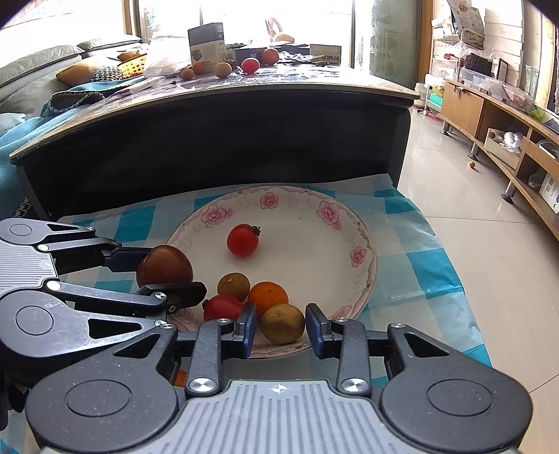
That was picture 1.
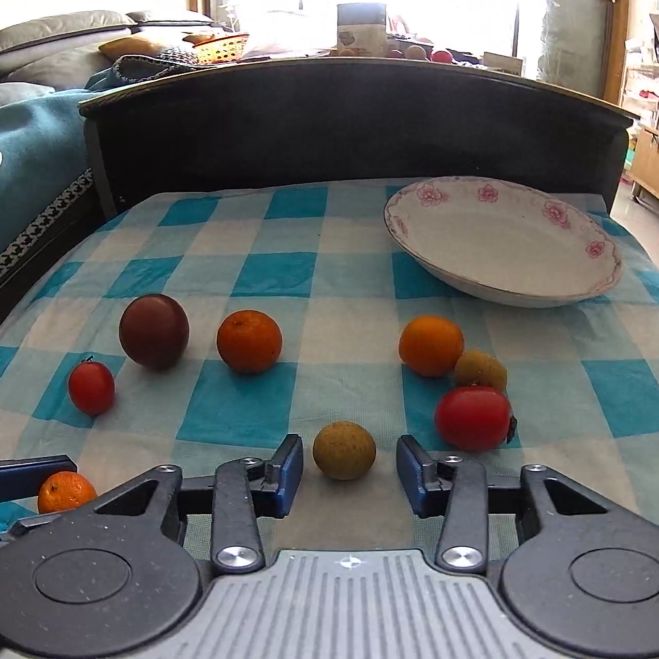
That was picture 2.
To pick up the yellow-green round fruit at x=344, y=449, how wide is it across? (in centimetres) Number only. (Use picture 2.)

2.7

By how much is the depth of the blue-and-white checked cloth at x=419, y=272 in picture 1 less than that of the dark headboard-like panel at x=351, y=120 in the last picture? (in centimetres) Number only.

10.9

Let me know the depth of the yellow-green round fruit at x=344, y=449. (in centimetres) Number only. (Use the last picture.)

15.2

